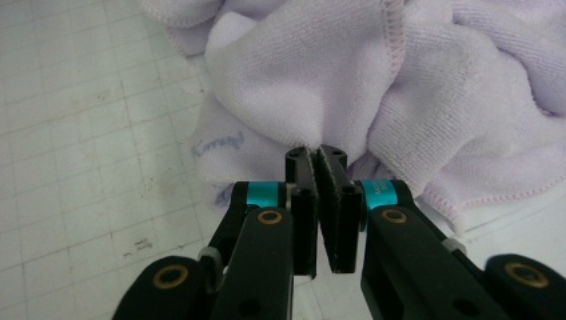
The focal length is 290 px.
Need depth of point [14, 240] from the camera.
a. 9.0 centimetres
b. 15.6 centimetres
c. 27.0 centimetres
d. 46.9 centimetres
b.
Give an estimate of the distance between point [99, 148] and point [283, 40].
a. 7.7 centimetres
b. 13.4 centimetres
b.
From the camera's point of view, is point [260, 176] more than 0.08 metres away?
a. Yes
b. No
a.
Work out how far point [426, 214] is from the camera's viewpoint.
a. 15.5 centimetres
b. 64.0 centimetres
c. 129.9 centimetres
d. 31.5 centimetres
a.
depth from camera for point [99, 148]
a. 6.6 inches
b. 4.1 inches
a.
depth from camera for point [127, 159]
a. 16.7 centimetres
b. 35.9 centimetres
a.
